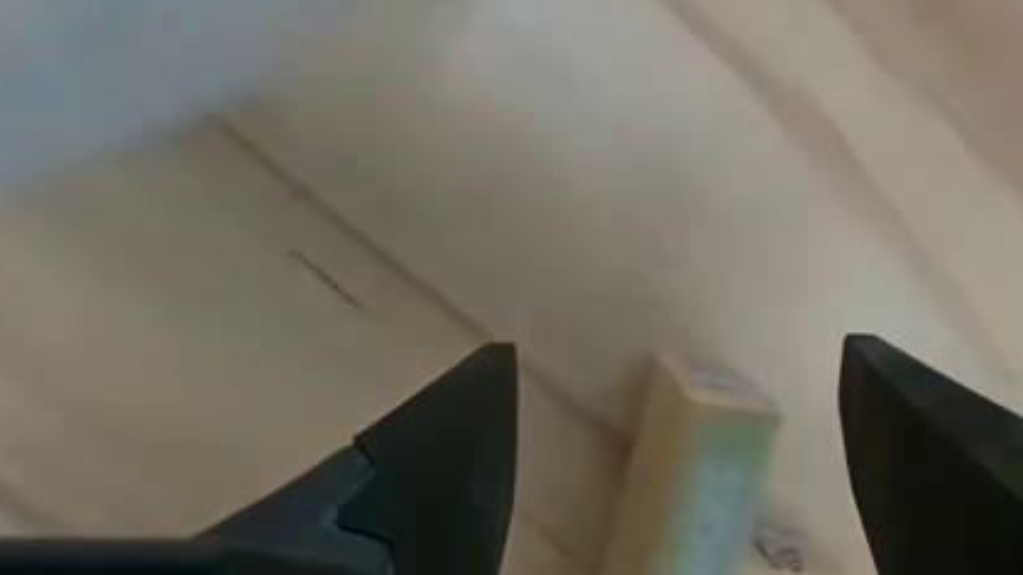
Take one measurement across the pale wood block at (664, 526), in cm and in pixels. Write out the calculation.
Real size ≈ 2.1 cm
Edges: (618, 514), (743, 547)
Size in the image = sqrt((743 - 618)^2 + (547 - 514)^2) = 129 px
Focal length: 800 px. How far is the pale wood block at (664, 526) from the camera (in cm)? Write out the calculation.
Depth = focal length * real size / size in the image = 800 * 2.1 / 129 = 13.0 cm
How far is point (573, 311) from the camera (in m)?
0.132
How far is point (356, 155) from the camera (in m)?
0.123
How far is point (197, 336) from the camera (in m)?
0.124
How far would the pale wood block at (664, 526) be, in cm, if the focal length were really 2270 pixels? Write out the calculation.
Depth = focal length * real size / size in the image = 2270 * 2.1 / 129 = 37.0 cm
